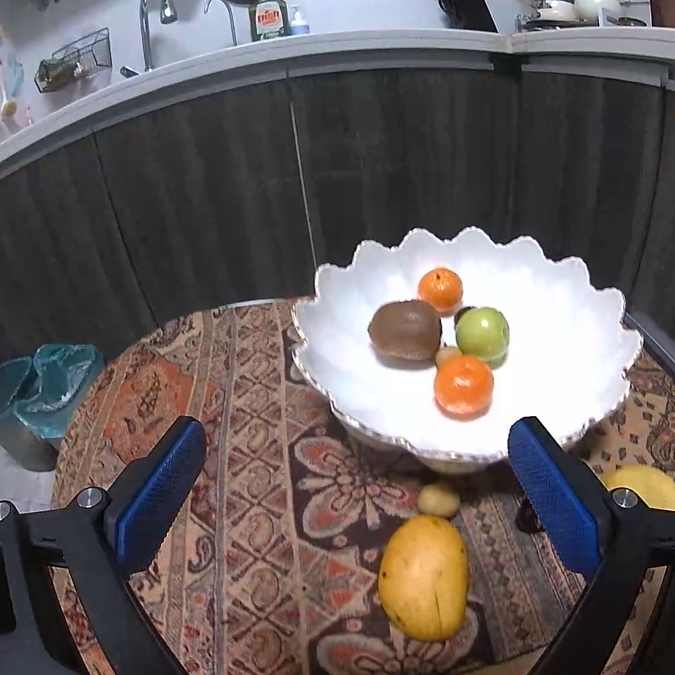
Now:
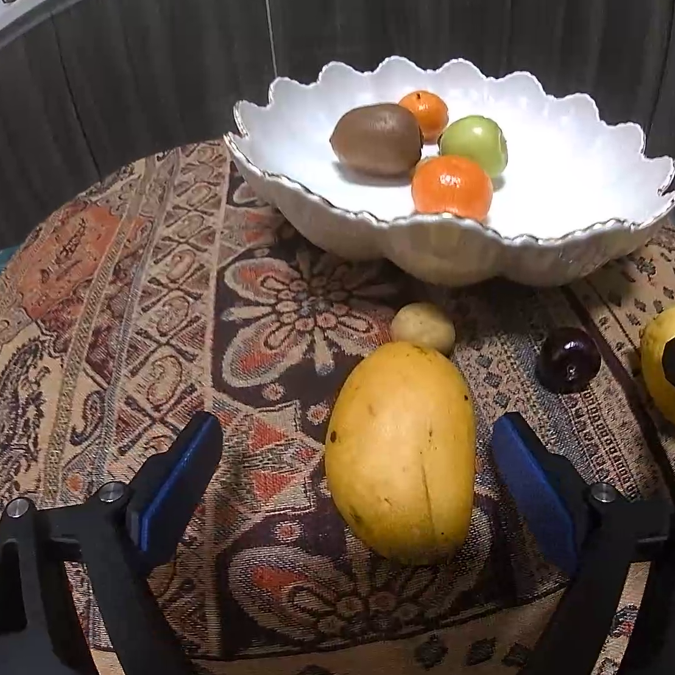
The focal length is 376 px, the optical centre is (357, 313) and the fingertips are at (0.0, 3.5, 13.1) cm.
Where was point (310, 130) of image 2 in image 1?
[351, 316]
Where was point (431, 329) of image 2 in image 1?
[444, 503]
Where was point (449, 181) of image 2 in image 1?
[462, 384]
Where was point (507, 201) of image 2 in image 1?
[509, 377]
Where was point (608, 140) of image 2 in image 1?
[594, 308]
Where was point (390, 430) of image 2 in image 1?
[417, 573]
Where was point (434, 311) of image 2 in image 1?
[446, 489]
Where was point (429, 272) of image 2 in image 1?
[443, 471]
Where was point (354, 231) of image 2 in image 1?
[394, 447]
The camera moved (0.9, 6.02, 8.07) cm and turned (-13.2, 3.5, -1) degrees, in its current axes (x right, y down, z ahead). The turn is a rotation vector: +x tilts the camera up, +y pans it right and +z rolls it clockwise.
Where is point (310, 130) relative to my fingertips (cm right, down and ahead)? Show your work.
Match in image 1: (351, 316)
Lens distortion: too large to triangulate
Depth ≈ 26.4 cm
Right of the camera ≈ -3.6 cm
Down from the camera ≈ -14.2 cm
Offset = (right, down, depth) − fingertips = (-3.6, -14.2, 26.4) − (0.0, 3.5, 13.1) = (-3.6, -17.7, 13.3) cm
Between the fingers? no
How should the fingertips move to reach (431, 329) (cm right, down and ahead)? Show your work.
Match in image 1: (444, 503)
Lens distortion: too large to triangulate
Depth ≈ 14.7 cm
Right of the camera = (x − centre x) × depth ÷ focal length = (431 − 357) × 14.7 ÷ 376 = 2.9 cm
Down from the camera = (y − centre y) × depth ÷ focal length = (329 − 313) × 14.7 ÷ 376 = 0.6 cm
Offset = (right, down, depth) − fingertips = (2.9, 0.6, 14.7) − (0.0, 3.5, 13.1) = (2.9, -2.9, 1.6) cm
Between the fingers? no
